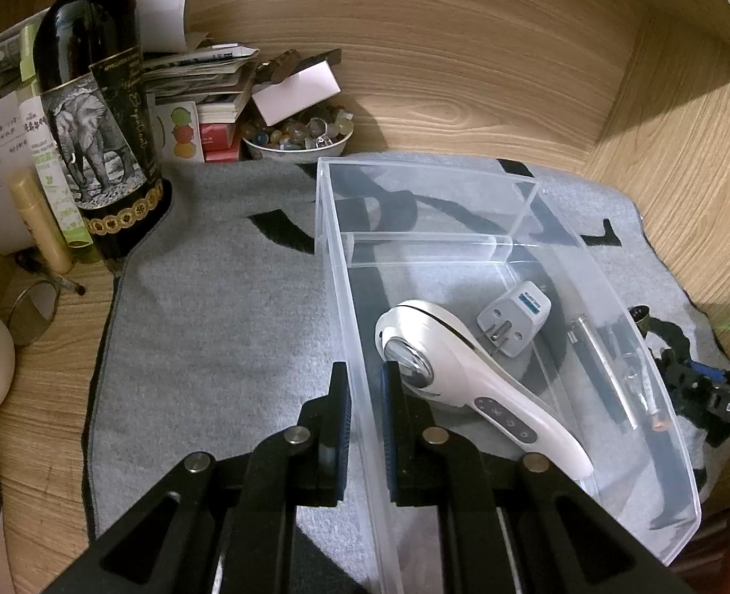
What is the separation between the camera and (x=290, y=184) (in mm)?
256

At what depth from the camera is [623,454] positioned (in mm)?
132

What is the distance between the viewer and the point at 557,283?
0.194 m

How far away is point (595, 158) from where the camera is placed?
15.73 inches

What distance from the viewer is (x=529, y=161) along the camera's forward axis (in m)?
0.415

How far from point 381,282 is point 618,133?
0.463 m

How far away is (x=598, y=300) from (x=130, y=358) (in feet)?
0.937

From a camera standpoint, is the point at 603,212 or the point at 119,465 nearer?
the point at 119,465

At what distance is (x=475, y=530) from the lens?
47 mm

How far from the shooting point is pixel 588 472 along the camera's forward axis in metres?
0.130

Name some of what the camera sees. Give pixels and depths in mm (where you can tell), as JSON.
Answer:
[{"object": "clear plastic box", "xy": [572, 270]}, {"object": "grey plug adapter", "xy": [516, 319], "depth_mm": 178}, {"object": "dark wine bottle", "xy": [97, 106]}]

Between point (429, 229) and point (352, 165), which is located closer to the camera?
point (352, 165)

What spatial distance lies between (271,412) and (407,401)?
0.093 metres

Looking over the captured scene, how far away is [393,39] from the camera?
264 millimetres

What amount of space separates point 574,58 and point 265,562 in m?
0.529

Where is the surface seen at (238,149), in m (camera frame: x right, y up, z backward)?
(-0.108, 0.125, -0.243)

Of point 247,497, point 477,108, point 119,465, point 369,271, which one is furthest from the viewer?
point 477,108

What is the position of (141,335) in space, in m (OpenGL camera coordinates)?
(-0.141, -0.025, -0.170)
